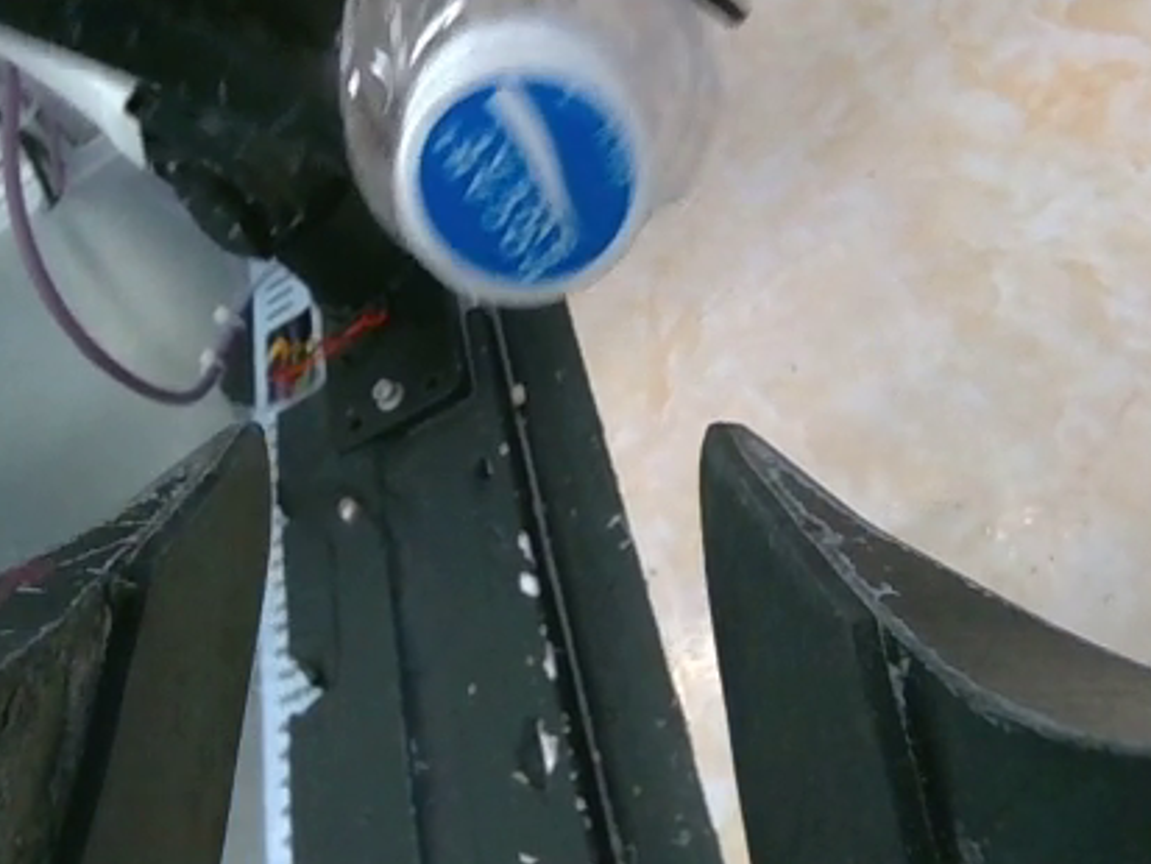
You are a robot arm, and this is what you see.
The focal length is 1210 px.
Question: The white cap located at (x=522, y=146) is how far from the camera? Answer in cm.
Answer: 13.3

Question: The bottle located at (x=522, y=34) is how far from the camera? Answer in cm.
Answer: 13.6

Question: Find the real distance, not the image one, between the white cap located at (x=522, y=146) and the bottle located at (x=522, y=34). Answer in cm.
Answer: 1.3

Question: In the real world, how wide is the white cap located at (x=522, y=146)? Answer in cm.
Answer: 2.8

